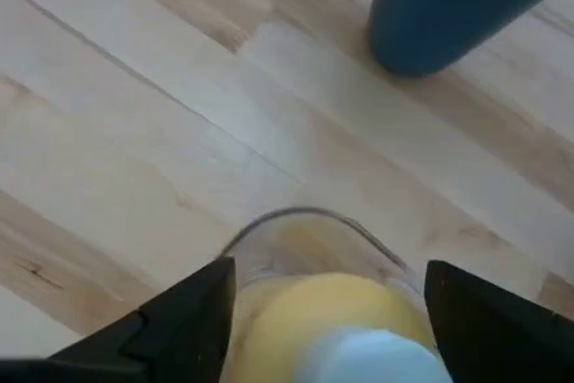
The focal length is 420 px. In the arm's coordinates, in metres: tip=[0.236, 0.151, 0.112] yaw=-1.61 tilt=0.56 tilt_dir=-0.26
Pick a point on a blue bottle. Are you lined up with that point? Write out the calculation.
Blue bottle: pixel (443, 7)
Spot straight below the gripper: (278, 280)
Offset right in the picture ≈ 0.066 m
Offset up in the picture ≈ 0.124 m
Picture right, in the arm's axes = (cos(yaw), sin(yaw)) = (cos(-1.61), sin(-1.61)) = (-0.039, -0.999)
Picture up, in the arm's axes = (-sin(yaw), cos(yaw)) = (0.999, -0.039)
Move = offset right × picture right + offset up × picture up = 0.066 × (-0.039, -0.999) + 0.124 × (0.999, -0.039) = (0.121, -0.071) m
New position = tip + move = (0.236, 0.151) + (0.121, -0.071) = (0.357, 0.080) m
Distance to move = √(0.121² + (-0.071)²) = 0.140 m
Lined up (within 0.02 m)? 0.140 ≥ 0.02, so no
